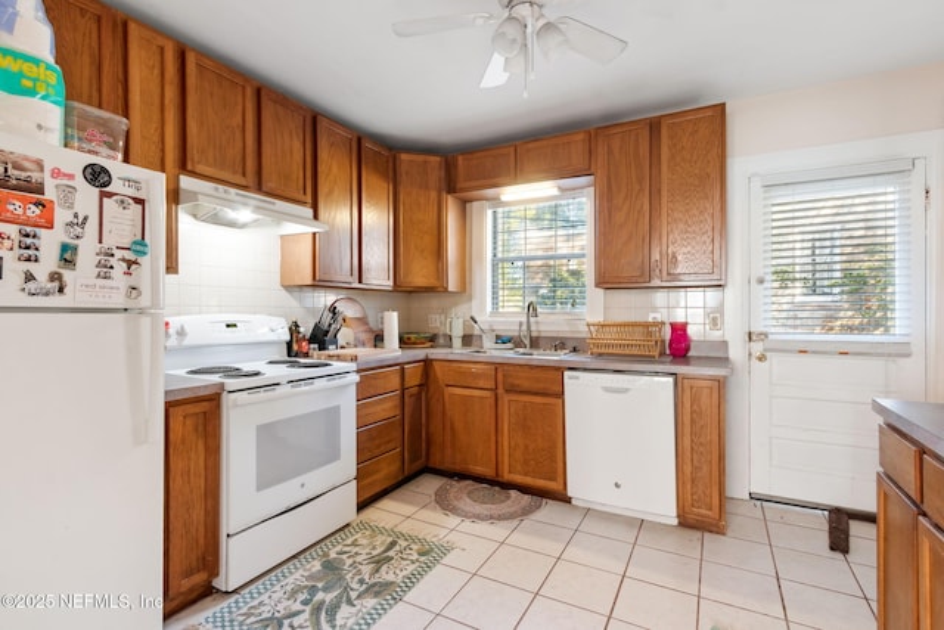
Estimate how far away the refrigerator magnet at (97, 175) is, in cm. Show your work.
Endpoints: (82, 175), (112, 175)
Real span ~ 8.5 cm
Span in pixels = 112 - 82 = 30 px
Focal length ~ 440 px
Depth = focal length * real span / span in pixels = 440 * 8.5 / 30 = 124.7 cm
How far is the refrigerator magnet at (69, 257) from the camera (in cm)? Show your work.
Endpoints: (67, 241), (67, 270)
Real span ~ 7.8 cm
Span in pixels = 270 - 241 = 29 px
Depth = focal length * real span / span in pixels = 440 * 7.8 / 29 = 118.3 cm
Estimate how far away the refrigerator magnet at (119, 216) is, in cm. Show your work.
Endpoints: (122, 194), (122, 248)
Real span ~ 16.3 cm
Span in pixels = 248 - 194 = 54 px
Depth = focal length * real span / span in pixels = 440 * 16.3 / 54 = 132.8 cm
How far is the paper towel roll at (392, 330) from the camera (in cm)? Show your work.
Endpoints: (390, 310), (391, 349)
Real span ~ 28.7 cm
Span in pixels = sqrt((391 - 390)**2 + (349 - 310)**2) = 39 px
Depth = focal length * real span / span in pixels = 440 * 28.7 / 39 = 323.8 cm
